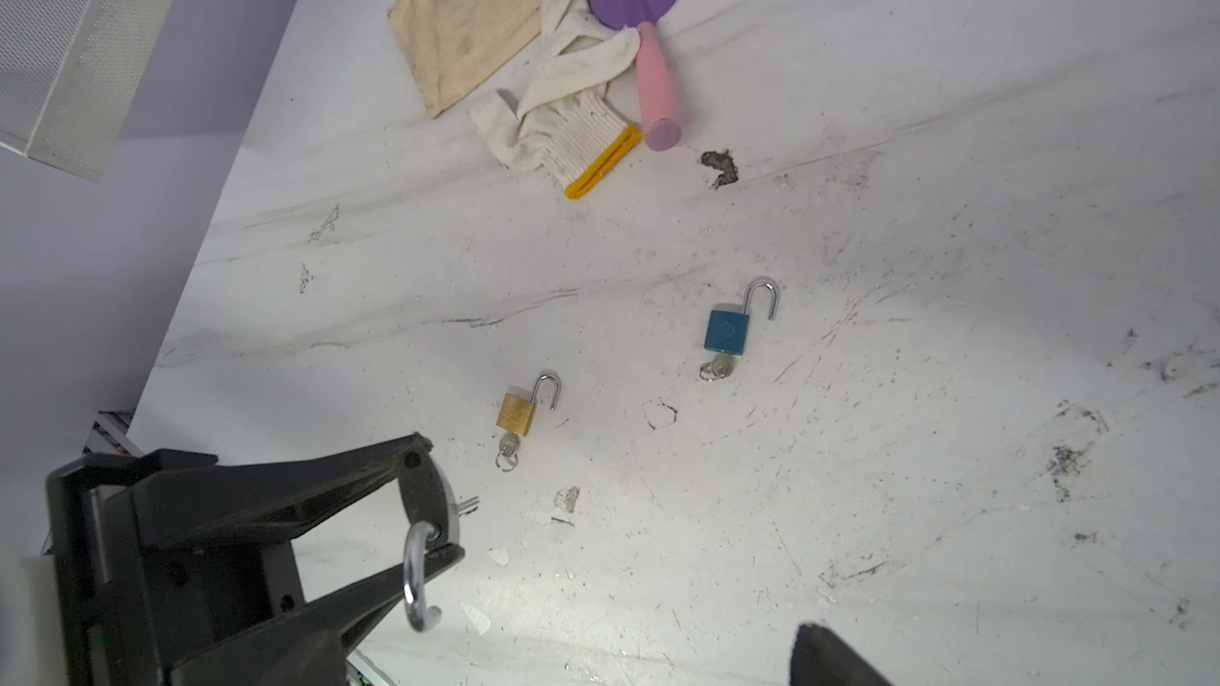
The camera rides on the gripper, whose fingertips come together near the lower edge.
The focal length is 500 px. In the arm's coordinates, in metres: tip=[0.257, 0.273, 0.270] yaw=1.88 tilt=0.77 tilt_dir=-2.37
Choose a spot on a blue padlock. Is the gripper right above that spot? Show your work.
Blue padlock: at (726, 335)
Where the gripper would land: (713, 531)
Gap right in the picture: about 0.017 m
Gap up in the picture: about 0.116 m
Picture right, in the arm's axes = (cos(yaw), sin(yaw)) = (cos(1.88), sin(1.88)) = (-0.304, 0.953)
Picture up, in the arm's axes = (-sin(yaw), cos(yaw)) = (-0.953, -0.304)
Move = gap right * picture right + gap up * picture up = 0.017 * (-0.304, 0.953) + 0.116 * (-0.953, -0.304) = (-0.116, -0.019) m
Goal = tip + move = (0.257, 0.273) + (-0.116, -0.019) = (0.141, 0.254) m
Distance to move = sqrt((-0.116)^2 + (-0.019)^2) = 0.118 m
Lined up (within 0.02 m)? 0.118 >= 0.02, so no
